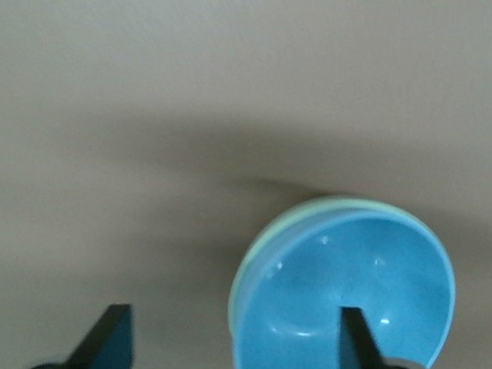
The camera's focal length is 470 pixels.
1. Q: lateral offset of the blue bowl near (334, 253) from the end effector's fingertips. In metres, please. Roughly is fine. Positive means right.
+0.06
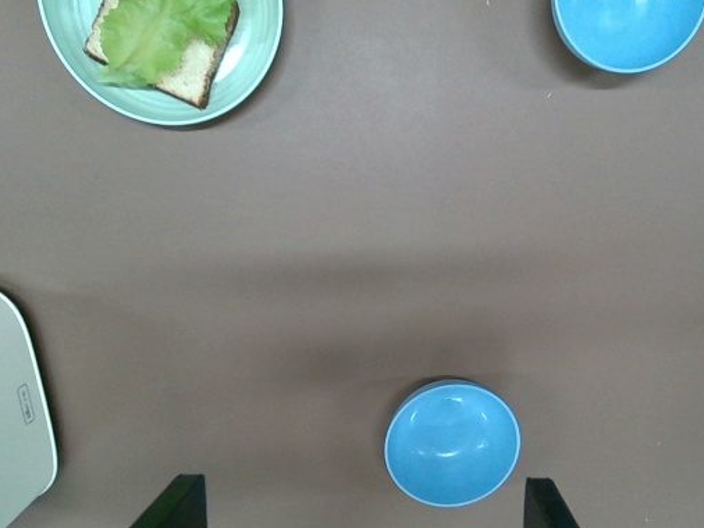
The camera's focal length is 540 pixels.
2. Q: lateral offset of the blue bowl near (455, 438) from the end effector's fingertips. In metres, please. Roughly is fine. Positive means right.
+0.07
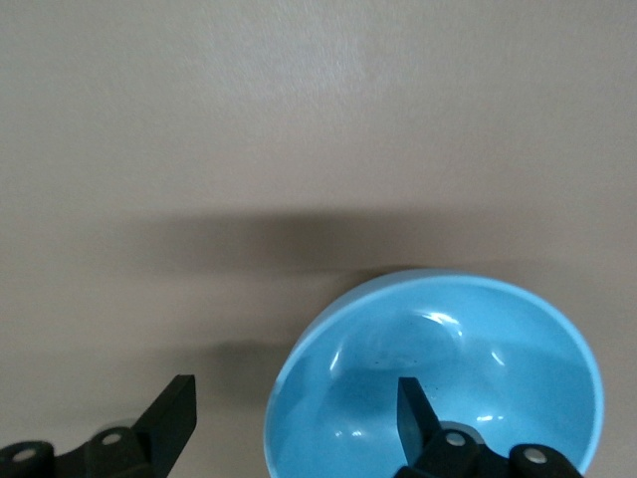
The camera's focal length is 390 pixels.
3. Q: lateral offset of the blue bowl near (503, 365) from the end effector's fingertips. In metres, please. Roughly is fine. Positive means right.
+0.09
